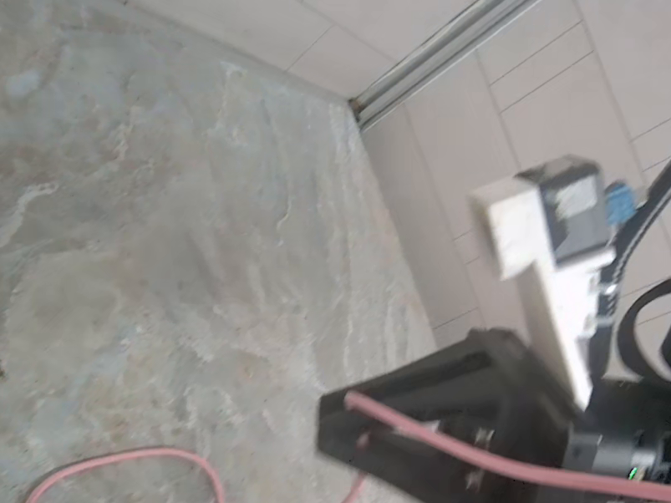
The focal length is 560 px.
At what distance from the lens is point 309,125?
71.3 cm

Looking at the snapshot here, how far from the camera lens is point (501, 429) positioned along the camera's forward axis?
0.697 feet

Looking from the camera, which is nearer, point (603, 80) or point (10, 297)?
point (10, 297)

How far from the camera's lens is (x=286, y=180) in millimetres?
626

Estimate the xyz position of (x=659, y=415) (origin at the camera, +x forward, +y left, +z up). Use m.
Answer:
(0.227, -0.146, -0.069)

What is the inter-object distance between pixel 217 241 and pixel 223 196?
5.0 cm

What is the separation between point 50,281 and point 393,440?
0.851 ft

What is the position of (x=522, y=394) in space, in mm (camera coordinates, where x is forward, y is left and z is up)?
(209, -74, -54)

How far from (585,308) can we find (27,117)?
1.262 feet

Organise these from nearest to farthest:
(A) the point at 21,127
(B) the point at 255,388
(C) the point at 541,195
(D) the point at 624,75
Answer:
(C) the point at 541,195 → (A) the point at 21,127 → (B) the point at 255,388 → (D) the point at 624,75

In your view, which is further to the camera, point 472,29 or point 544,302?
point 472,29

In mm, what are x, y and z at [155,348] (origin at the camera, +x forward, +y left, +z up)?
(413, 126, -68)

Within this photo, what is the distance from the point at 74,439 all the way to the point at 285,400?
0.178m

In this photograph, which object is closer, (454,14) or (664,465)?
(664,465)

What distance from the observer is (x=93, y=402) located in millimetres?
364

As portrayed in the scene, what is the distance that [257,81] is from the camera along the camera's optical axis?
0.667 meters

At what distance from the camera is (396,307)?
2.251 feet

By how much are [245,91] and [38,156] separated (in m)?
0.261

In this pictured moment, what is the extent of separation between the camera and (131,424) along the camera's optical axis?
1.229ft

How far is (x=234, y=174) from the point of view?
56.6 cm

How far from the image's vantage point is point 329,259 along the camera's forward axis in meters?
0.623

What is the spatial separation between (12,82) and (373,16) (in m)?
0.420

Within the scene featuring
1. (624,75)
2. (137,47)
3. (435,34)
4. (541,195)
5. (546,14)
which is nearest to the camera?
(541,195)
